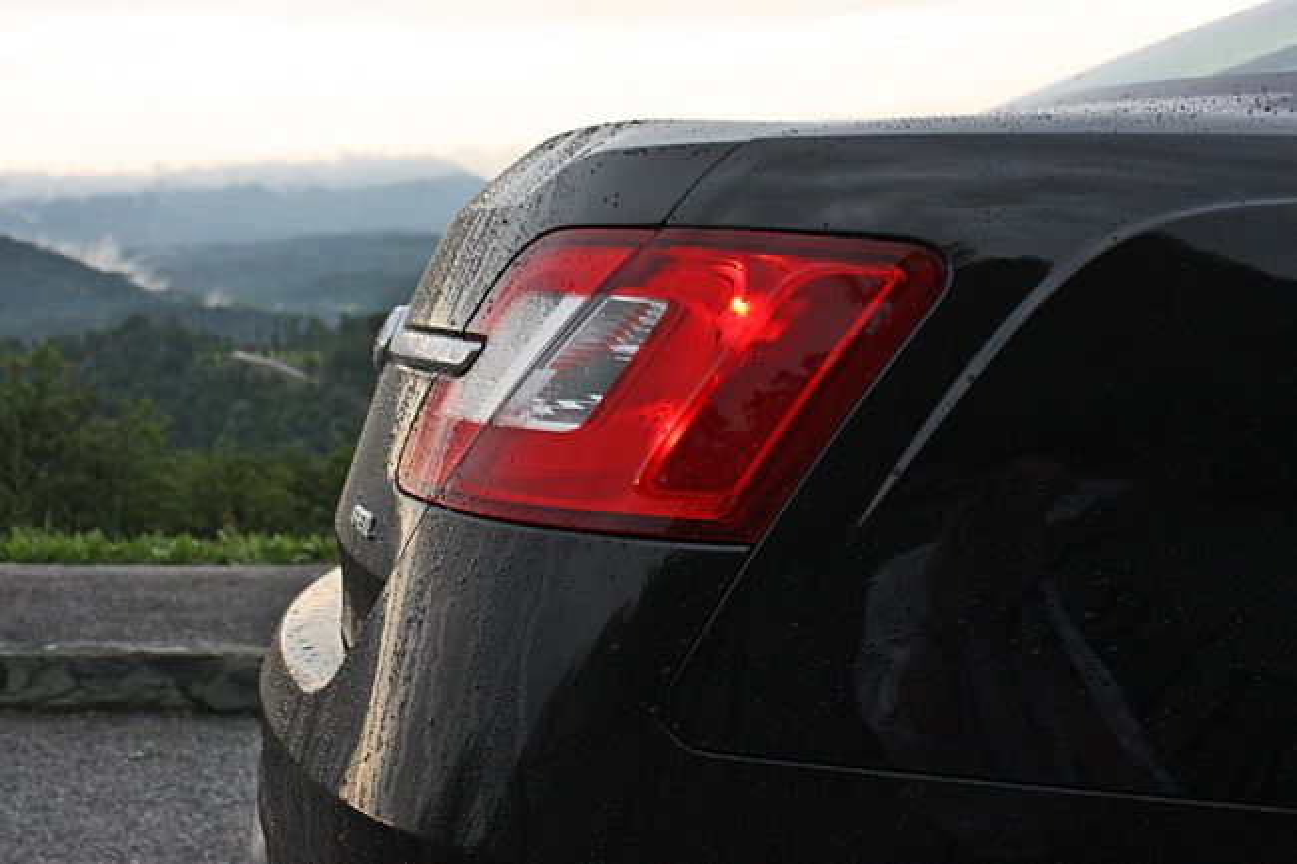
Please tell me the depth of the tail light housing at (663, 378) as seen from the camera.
156 cm

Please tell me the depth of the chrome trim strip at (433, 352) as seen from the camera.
157 cm

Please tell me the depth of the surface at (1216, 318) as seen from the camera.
156 cm

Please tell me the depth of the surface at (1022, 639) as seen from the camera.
155 cm

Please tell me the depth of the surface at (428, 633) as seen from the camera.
156 cm

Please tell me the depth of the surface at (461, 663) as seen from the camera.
156 cm

